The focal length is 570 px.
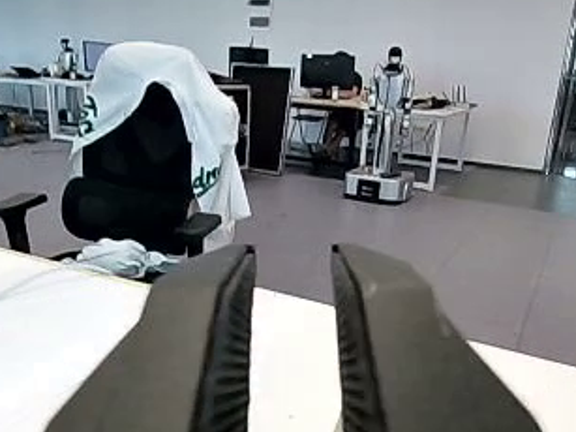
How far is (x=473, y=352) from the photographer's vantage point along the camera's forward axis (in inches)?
2.65

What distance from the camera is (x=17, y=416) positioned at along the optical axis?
1.791ft

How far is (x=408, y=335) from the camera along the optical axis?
6.9cm

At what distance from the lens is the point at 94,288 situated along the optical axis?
0.840 meters

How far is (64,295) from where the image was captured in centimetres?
80.9

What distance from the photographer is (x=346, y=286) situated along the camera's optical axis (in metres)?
0.080

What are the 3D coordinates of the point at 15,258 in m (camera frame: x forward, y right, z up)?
(0.928, -0.444, -0.069)

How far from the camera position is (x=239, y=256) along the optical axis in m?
0.086

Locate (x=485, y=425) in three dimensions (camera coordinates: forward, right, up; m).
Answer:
(0.059, 0.020, -0.022)

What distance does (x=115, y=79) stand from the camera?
175.6 cm

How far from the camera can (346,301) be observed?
0.261 feet

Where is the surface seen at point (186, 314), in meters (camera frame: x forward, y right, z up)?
(0.072, -0.013, -0.013)
